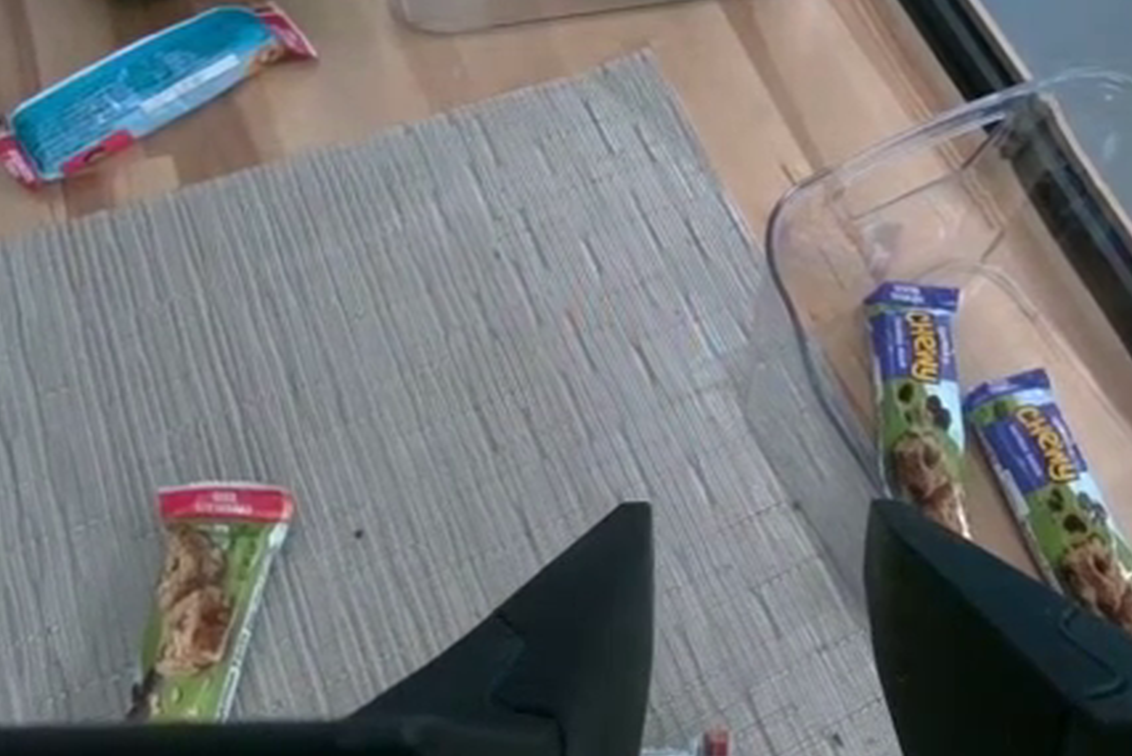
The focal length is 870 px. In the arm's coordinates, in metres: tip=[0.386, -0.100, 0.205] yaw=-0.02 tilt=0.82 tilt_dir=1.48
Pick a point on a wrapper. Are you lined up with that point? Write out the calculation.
Wrapper: at (1053, 494)
Spot straight below the gripper: (657, 715)
Gap right in the image ≈ 0.152 m
Gap up in the image ≈ 0.079 m
Image right, in the arm's axes = (cos(yaw), sin(yaw)) = (cos(-0.02), sin(-0.02)) = (1.000, -0.020)
Image up, in the arm's axes = (-sin(yaw), cos(yaw)) = (0.020, 1.000)
Move = gap right · image right + gap up · image up = 0.152 · (1.000, -0.020) + 0.079 · (0.020, 1.000) = (0.154, 0.076) m
Goal = tip + move = (0.386, -0.100) + (0.154, 0.076) = (0.540, -0.024) m
Distance to move = √(0.154² + 0.076²) = 0.172 m
Lined up (within 0.02 m)? 0.172 ≥ 0.02, so no
